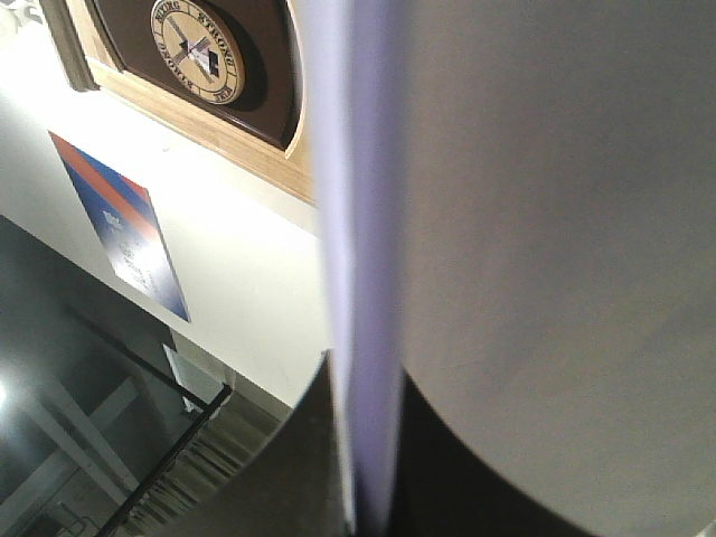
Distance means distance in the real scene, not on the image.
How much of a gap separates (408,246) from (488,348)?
10.3 cm

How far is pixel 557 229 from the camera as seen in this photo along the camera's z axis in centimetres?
34.3

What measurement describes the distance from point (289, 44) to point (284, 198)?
0.949 ft

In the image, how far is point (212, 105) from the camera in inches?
34.06

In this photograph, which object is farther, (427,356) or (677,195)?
(427,356)

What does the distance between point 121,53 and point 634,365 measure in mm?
868

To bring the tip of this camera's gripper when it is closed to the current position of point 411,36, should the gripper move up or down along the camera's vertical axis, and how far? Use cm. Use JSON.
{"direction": "up", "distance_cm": 15.0}

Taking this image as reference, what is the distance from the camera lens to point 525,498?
0.219 ft

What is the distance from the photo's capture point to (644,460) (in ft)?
1.475

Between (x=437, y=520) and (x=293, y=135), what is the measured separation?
0.782 metres

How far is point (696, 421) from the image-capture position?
1.455 feet

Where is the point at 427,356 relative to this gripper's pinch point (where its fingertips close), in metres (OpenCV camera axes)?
(0.054, 0.051, 0.304)

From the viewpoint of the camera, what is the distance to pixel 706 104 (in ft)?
0.900

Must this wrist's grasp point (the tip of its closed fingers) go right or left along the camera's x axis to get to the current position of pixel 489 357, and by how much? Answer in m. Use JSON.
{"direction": "right", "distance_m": 0.100}

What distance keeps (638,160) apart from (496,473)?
0.276m

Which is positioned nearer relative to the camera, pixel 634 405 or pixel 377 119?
pixel 377 119

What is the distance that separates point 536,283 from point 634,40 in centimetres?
15.6

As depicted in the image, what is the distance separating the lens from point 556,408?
433 mm

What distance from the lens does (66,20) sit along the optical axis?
920mm

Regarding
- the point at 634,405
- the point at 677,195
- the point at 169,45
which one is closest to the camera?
the point at 677,195

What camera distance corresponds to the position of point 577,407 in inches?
16.83

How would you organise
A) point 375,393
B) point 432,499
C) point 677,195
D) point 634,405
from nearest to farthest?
point 432,499, point 375,393, point 677,195, point 634,405

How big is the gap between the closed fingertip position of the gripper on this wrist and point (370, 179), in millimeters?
152

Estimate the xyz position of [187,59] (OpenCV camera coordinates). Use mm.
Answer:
(-250, -281, 818)

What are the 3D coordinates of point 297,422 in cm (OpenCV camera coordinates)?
(-0.9, 2.7, 8.6)

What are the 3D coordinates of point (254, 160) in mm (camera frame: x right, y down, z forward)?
(-167, -147, 900)
